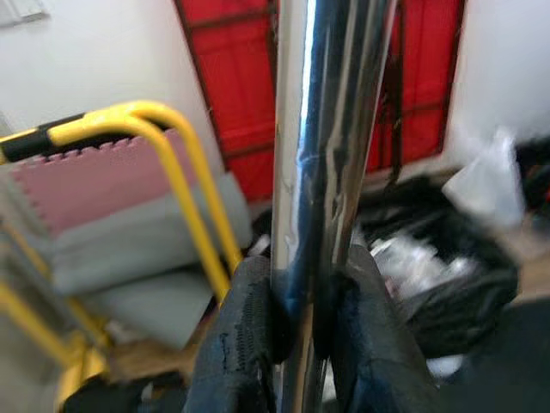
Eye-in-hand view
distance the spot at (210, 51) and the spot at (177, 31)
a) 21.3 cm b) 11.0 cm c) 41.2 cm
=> b)
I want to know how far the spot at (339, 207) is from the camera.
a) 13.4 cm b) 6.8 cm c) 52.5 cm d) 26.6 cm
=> b)
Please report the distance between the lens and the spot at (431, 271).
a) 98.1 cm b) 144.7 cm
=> a)
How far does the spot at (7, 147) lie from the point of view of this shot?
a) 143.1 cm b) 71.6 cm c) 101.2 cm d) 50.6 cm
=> b)
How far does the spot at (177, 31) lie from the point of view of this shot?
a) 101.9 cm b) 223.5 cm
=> a)
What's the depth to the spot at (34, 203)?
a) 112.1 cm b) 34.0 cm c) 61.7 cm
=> a)
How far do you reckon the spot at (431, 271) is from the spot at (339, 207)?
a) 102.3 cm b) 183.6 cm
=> a)
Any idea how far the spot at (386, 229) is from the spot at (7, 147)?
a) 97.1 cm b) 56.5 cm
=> a)
